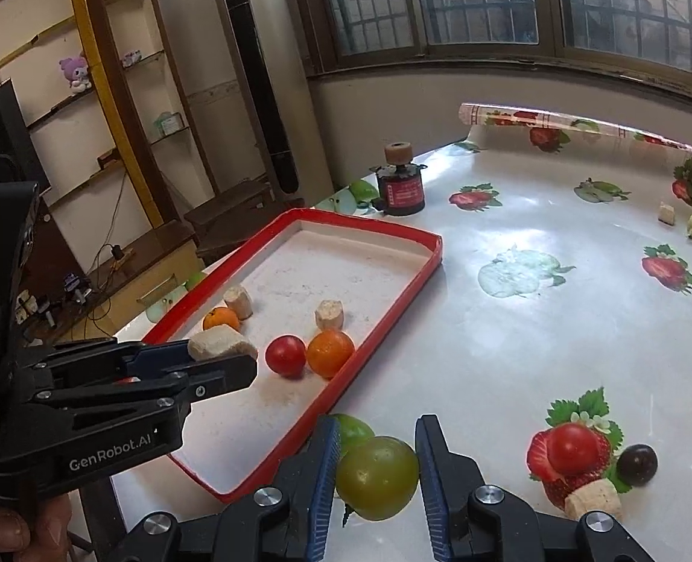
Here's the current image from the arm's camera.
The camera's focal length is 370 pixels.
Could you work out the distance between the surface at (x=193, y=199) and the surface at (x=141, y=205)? ~0.328 meters
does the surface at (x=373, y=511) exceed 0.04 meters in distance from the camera yes
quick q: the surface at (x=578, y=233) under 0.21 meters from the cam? no
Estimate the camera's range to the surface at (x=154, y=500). ~0.219 meters
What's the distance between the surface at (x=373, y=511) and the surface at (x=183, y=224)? ~2.095 meters
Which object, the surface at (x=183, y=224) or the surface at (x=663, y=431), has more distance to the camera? the surface at (x=183, y=224)
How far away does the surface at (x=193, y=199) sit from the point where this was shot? ~2.109 meters
